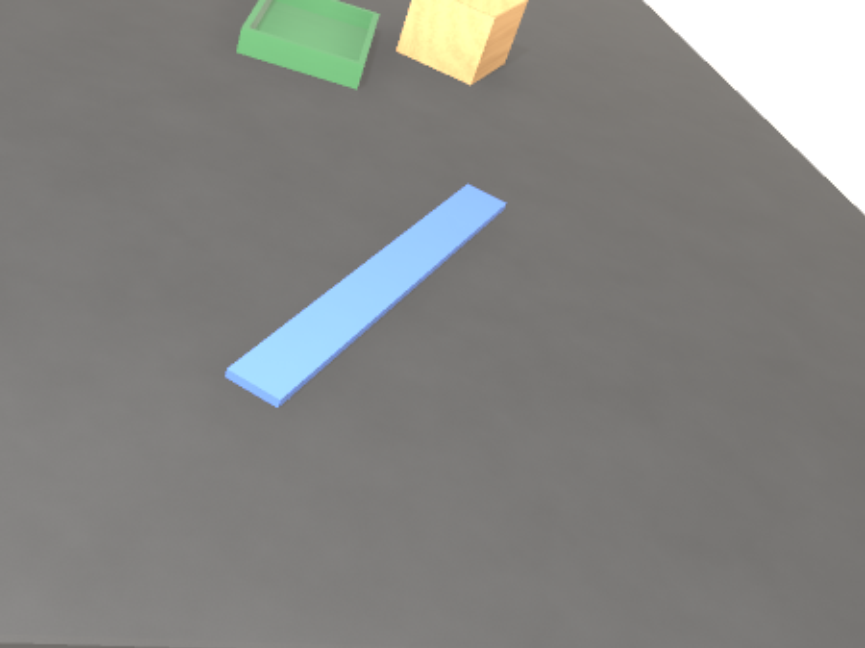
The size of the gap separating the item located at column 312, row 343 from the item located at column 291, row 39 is 0.148 meters.
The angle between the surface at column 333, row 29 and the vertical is 89°.
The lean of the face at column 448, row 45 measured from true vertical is 0°.
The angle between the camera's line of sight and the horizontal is 32°.
